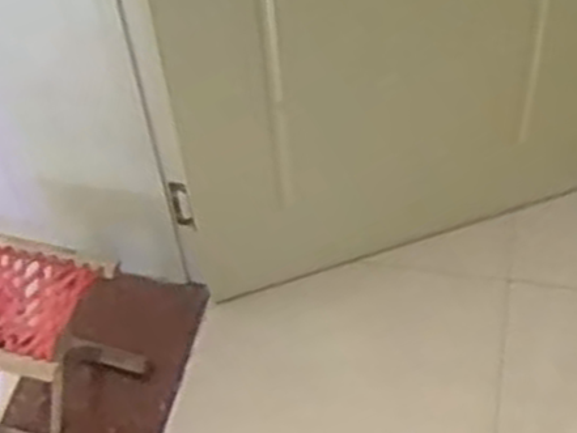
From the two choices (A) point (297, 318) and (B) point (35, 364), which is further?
(A) point (297, 318)

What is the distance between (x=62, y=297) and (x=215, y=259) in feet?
1.365

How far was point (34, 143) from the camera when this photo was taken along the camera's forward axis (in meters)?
1.981

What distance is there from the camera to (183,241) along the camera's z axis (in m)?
1.915

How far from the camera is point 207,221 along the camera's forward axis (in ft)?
6.207

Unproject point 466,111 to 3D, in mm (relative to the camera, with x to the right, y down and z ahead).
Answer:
(326, -192, 1768)

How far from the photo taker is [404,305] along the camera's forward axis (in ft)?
6.176

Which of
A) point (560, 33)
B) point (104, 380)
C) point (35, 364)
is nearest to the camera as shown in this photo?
point (35, 364)

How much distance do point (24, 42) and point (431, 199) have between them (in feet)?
2.795

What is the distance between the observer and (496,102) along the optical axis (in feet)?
5.771

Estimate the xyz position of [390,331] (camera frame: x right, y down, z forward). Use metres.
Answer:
(0.195, 0.220, 1.864)

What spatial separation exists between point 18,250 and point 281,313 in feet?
1.720

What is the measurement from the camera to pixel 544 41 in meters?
1.678

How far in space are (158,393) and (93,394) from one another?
118 millimetres

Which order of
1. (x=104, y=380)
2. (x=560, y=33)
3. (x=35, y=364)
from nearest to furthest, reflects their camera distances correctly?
(x=35, y=364), (x=560, y=33), (x=104, y=380)

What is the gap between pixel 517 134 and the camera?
181.5 centimetres

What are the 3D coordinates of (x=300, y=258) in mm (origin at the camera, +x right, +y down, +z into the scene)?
(24, 83, 1939)

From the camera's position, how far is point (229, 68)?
1.682 metres

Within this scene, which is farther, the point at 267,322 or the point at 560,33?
the point at 267,322

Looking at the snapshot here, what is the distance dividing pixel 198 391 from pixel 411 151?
599 mm

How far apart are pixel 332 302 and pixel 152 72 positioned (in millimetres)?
569

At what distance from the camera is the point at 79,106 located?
1.905 m

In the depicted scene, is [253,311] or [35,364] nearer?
[35,364]
